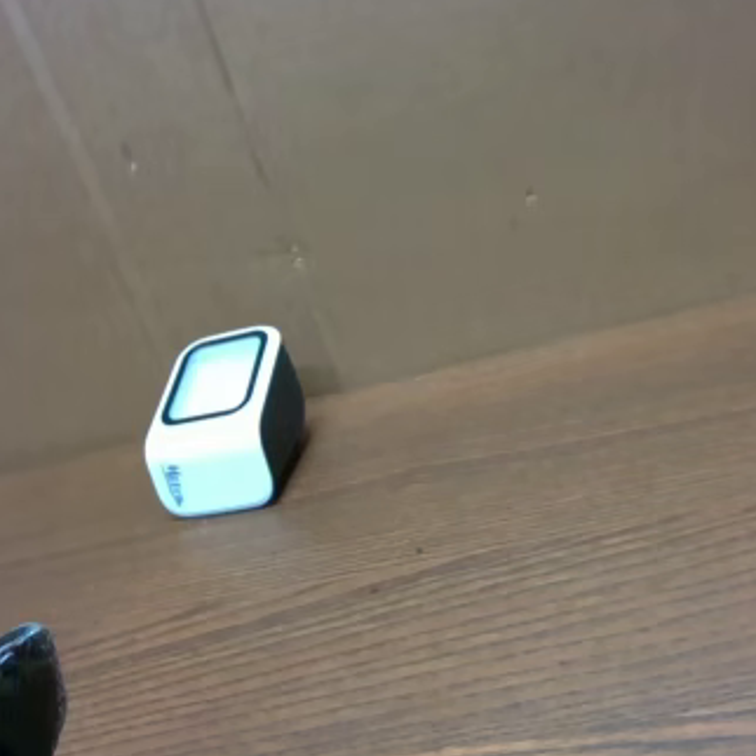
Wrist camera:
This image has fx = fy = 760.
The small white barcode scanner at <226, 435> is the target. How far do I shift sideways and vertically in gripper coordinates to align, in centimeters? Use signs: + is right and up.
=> (-13.4, -16.7)
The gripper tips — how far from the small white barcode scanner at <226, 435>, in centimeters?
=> 43.1
